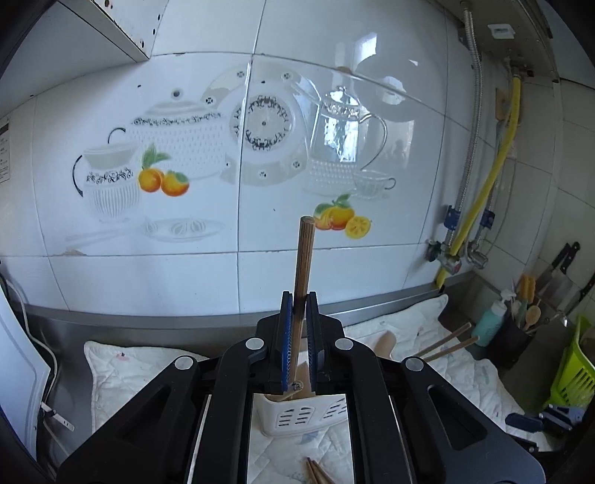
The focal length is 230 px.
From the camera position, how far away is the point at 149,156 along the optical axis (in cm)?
20.7

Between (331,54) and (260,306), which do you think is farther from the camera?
(260,306)

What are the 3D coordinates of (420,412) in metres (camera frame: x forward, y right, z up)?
(0.041, 0.032, -0.045)

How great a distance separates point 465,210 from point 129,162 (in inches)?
23.92

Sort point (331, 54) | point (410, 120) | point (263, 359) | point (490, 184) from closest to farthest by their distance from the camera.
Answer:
point (263, 359) < point (331, 54) < point (410, 120) < point (490, 184)

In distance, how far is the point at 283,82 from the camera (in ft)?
0.72

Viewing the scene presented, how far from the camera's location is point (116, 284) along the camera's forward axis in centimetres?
25.0

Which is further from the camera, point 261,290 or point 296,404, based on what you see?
point 261,290

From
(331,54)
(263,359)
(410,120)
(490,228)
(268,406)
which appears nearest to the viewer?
(263,359)

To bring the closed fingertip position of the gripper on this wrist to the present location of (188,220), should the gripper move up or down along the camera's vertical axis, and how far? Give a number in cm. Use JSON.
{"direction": "up", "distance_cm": 6.0}

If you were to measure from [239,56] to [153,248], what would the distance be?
0.841 ft

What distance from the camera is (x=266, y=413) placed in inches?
8.06

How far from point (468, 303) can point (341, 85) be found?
2.193ft

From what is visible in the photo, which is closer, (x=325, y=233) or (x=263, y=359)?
(x=263, y=359)

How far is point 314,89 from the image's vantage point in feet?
0.77

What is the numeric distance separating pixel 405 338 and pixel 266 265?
36.7cm

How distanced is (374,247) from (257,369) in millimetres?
333

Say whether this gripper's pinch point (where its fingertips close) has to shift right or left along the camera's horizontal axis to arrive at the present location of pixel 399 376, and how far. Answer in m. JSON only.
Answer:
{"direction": "right", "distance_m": 0.034}

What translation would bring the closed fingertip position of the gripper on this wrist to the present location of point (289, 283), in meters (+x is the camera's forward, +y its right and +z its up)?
(0.212, -0.016, -0.029)

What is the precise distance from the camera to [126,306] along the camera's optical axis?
0.27 metres

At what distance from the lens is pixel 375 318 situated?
405 mm

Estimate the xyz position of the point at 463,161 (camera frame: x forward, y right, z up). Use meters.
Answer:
(0.360, 0.333, 0.161)

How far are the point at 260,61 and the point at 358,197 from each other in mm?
225

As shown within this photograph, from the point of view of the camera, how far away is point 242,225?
0.28m

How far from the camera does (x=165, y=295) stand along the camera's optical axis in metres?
0.28

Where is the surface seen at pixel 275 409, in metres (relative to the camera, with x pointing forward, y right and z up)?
(0.194, -0.026, -0.178)

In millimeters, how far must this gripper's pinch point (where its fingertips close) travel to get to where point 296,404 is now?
149
